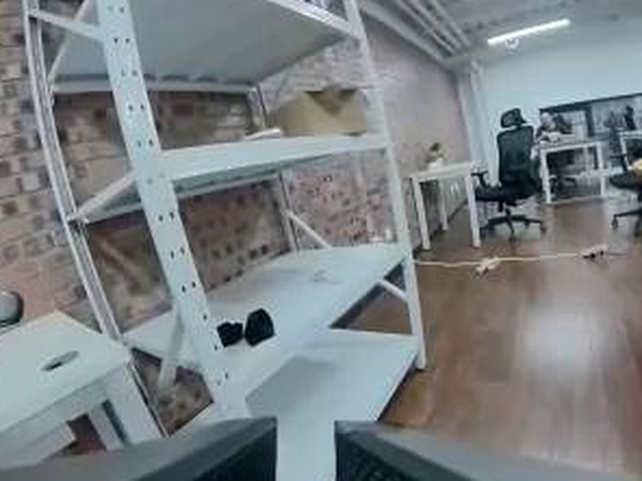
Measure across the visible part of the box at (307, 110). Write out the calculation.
True size ≈ 28.6 cm
Edge pixels: (269, 113), (362, 108)
Size in pixels = √((362 - 269)² + (113 - 108)²) = 93 px
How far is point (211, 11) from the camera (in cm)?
70.9
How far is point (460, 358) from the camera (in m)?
1.409
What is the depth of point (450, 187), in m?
4.173
